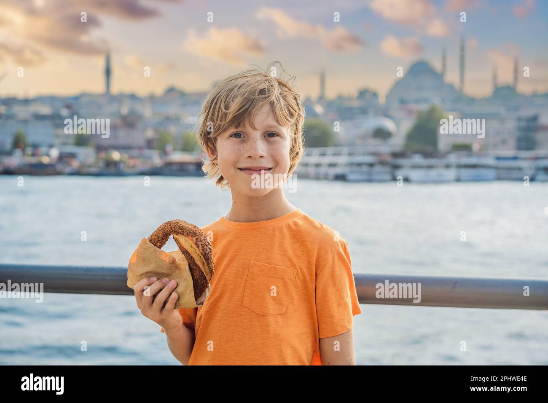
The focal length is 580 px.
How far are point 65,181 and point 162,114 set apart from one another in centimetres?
2650

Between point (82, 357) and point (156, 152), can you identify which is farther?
point (156, 152)

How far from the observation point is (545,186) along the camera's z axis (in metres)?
31.2

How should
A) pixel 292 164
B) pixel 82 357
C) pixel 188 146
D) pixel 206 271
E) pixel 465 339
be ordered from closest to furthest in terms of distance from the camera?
pixel 206 271 → pixel 292 164 → pixel 82 357 → pixel 465 339 → pixel 188 146

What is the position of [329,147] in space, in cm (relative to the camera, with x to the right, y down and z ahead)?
(412, -402, 4338)

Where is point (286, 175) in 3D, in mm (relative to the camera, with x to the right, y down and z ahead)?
(19, -40, 877)

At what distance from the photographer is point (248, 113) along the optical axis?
84 centimetres

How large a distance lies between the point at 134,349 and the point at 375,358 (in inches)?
90.8

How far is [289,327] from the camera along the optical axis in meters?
0.80

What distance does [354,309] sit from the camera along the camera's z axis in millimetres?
850

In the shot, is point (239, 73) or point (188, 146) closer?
point (239, 73)

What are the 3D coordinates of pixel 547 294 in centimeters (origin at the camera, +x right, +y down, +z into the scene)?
(41, 14, 87)

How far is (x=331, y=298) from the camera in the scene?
2.61 feet

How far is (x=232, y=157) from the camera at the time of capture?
85 cm

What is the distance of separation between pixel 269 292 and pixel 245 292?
0.11 ft

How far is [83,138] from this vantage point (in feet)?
165

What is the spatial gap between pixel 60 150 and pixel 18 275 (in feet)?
159

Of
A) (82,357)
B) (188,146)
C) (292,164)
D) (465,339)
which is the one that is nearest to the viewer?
(292,164)

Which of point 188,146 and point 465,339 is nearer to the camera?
point 465,339

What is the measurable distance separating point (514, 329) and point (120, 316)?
15.3 ft

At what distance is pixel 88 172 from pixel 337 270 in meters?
39.7

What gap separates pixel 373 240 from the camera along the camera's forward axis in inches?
550

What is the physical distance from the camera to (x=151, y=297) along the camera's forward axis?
773 mm
